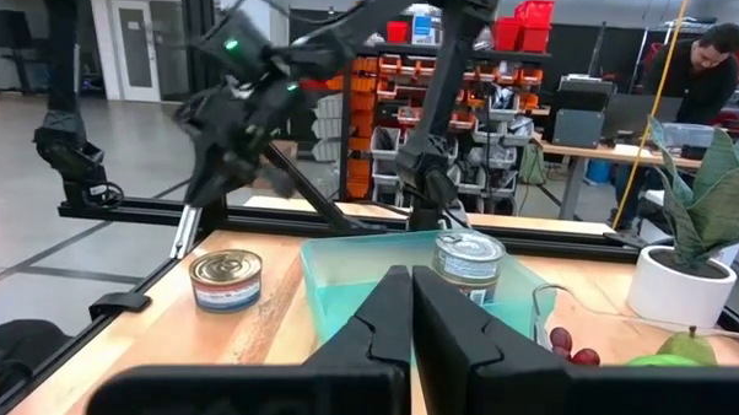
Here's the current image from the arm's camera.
the spot at pixel (26, 213) z-depth: 2.8 meters
the spot at pixel (30, 66) z-depth: 4.9 meters
the spot at pixel (622, 102) z-depth: 2.0 meters
the spot at pixel (206, 255) z-depth: 0.5 meters
the spot at pixel (710, 108) z-depth: 2.0 meters
